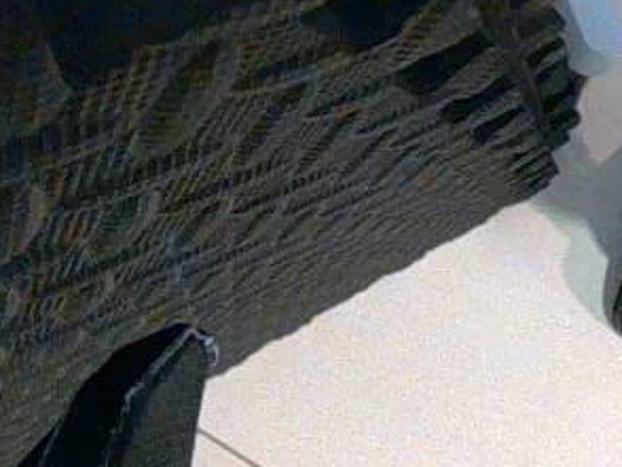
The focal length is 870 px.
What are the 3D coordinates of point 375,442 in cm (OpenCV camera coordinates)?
(5.5, 17.1, 69.6)

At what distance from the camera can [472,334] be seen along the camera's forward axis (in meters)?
0.662

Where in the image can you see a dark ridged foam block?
(151, 98)

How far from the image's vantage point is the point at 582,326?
0.644m

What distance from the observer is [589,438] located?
2.164 feet

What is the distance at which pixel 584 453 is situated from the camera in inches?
26.09

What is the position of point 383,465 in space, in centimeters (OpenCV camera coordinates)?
(6.2, 19.2, 69.9)

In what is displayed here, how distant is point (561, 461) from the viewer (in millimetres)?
668

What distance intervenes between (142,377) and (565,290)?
587 millimetres

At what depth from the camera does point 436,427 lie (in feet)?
2.241

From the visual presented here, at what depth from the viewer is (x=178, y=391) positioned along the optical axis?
0.345 feet

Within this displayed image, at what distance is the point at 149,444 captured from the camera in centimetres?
9.2
